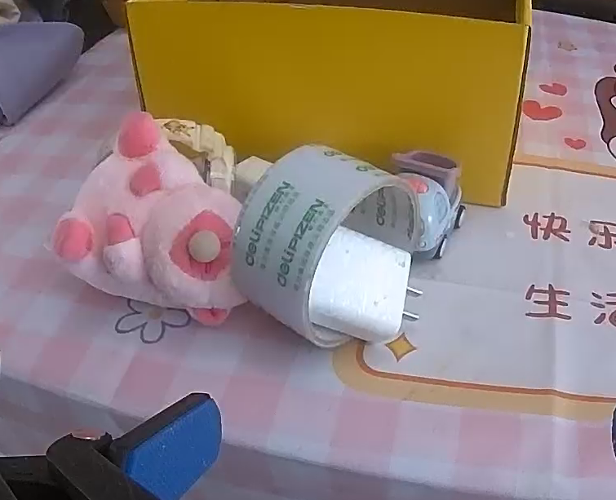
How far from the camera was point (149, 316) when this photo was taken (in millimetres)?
311

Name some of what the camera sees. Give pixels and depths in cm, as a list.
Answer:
- tape roll [316, 217]: 24.0 cm
- pink checked tablecloth [598, 380]: 25.7 cm

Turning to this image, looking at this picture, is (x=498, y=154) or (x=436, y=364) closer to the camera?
(x=436, y=364)

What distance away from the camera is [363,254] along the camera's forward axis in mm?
273

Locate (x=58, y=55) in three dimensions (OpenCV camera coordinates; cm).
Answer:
(-23.4, -17.4, 50.6)

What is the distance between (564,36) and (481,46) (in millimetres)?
348

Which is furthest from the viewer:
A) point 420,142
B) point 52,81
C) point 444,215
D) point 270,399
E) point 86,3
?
point 86,3

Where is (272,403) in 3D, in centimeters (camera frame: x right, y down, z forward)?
(-1.7, 6.8, 26.5)

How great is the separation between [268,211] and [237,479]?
0.396 feet

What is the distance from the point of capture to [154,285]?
0.929 ft

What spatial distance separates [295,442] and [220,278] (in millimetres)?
79

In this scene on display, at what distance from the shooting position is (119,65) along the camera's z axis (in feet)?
1.819

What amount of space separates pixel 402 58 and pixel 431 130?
46mm

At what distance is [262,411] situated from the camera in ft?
0.862

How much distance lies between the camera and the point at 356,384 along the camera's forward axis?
270 millimetres

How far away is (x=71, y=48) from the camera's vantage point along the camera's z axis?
51.6 cm

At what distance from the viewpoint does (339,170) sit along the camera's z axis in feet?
0.832

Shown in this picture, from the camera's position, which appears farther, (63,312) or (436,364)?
(63,312)
